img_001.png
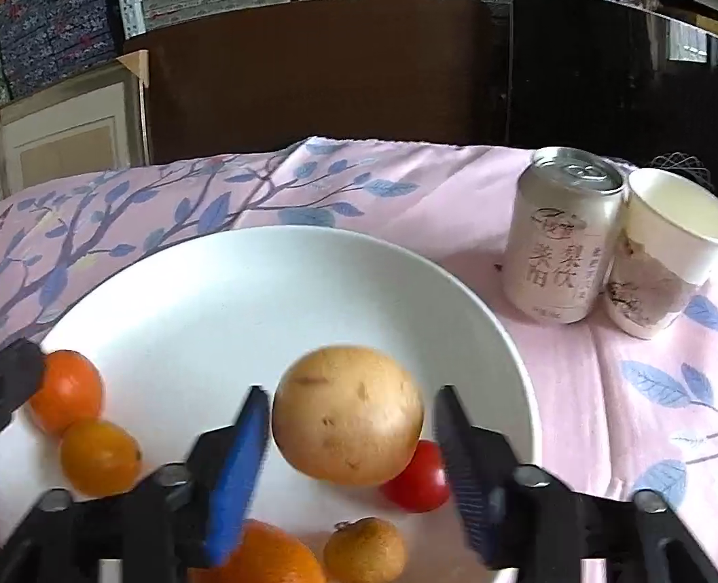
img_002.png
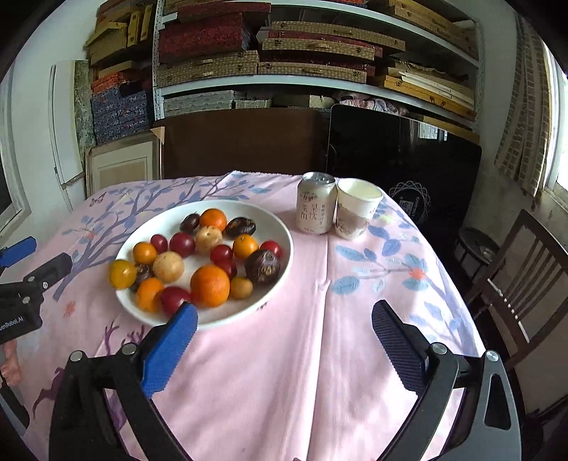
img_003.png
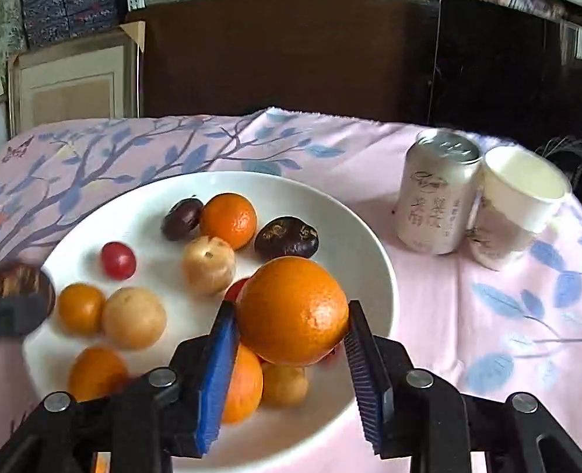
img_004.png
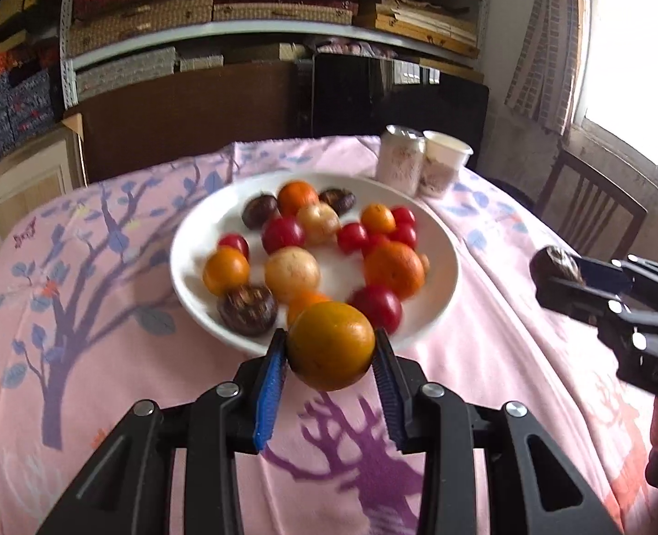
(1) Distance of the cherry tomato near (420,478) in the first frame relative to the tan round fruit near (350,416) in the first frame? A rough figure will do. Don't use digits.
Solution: Six centimetres.
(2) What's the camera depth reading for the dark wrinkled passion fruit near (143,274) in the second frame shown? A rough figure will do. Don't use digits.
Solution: Twenty-four centimetres.
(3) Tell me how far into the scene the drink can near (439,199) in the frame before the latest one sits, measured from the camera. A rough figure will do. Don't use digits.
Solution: Twenty-five centimetres.
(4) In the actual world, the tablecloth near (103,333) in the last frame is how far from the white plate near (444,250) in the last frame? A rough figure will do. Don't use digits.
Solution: Thirty-two centimetres.
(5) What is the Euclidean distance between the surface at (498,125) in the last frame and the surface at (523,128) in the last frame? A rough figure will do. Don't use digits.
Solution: Sixteen centimetres.
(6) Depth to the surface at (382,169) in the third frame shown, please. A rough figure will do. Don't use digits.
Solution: Thirty-eight centimetres.
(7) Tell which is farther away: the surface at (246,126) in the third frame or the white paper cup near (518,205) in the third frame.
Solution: The surface at (246,126) in the third frame.
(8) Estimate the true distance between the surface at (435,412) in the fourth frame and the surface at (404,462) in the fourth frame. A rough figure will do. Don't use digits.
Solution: Eleven centimetres.
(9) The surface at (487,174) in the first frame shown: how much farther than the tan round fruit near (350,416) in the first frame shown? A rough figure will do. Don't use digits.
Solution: Twenty-six centimetres.
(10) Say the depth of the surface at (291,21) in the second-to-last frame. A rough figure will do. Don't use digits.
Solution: Eighty-seven centimetres.
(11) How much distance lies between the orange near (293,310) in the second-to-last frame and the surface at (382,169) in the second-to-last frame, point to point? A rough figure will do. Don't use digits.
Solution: Thirty-one centimetres.
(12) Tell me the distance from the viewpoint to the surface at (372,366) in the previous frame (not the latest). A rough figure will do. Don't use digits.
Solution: Eight centimetres.
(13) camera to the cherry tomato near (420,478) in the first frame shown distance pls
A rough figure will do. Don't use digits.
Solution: Fourteen centimetres.
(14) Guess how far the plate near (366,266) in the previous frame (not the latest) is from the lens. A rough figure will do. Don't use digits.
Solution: Twenty-five centimetres.
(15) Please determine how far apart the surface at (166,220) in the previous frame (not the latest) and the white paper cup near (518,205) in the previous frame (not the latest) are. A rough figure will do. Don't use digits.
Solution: Twenty-seven centimetres.
